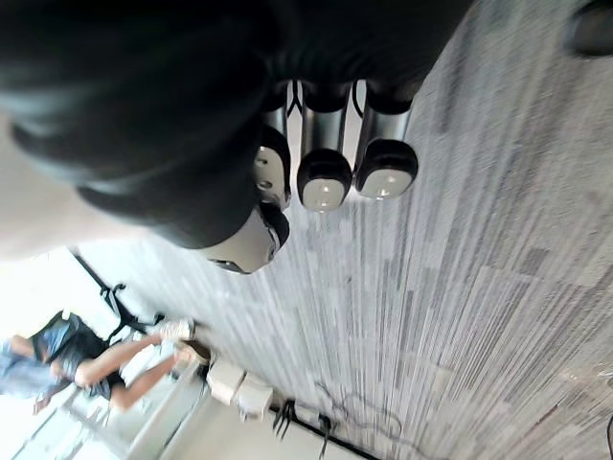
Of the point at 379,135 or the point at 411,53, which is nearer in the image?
the point at 411,53

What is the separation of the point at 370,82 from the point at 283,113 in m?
0.03

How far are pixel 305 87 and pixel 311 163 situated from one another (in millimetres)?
23

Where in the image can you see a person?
(67, 359)

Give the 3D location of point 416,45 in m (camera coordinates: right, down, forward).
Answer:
(0.026, -0.043, 0.064)

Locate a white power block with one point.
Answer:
[243, 389]

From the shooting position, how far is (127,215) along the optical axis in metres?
0.07

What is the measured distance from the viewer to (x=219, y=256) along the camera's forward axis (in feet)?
0.30

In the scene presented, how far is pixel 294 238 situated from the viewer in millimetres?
849

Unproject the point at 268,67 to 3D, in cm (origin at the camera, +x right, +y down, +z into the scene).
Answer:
(-0.6, -3.7, 6.1)

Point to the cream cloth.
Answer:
(24, 205)

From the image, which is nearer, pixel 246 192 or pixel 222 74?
pixel 222 74

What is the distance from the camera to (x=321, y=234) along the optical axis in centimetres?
79.1

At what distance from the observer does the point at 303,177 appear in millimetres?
103

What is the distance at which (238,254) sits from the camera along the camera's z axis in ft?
0.31

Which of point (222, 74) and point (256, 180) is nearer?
point (222, 74)

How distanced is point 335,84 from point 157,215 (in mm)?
59

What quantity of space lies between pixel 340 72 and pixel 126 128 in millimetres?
47

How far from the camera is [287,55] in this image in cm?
6.2

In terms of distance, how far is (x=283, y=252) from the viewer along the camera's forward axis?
2.954ft
